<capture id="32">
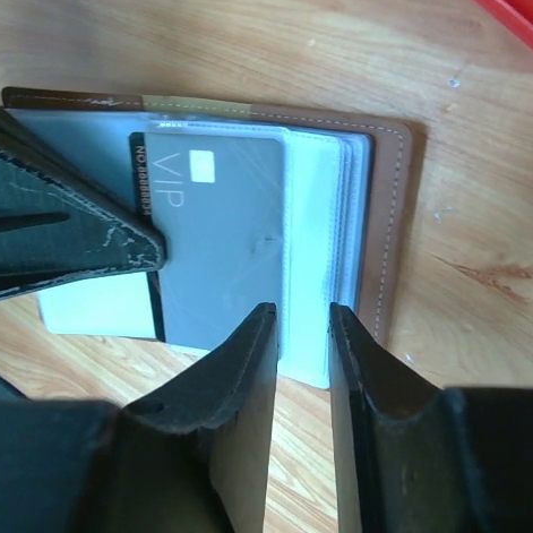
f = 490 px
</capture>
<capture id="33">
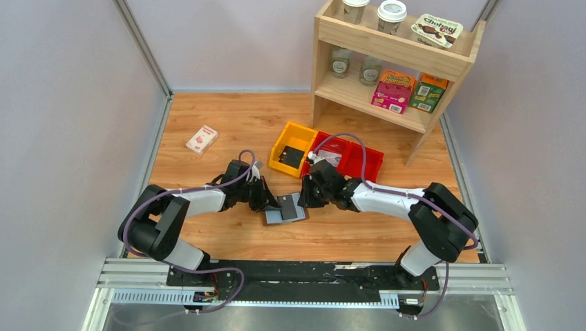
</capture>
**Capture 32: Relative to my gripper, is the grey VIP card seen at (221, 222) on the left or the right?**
left

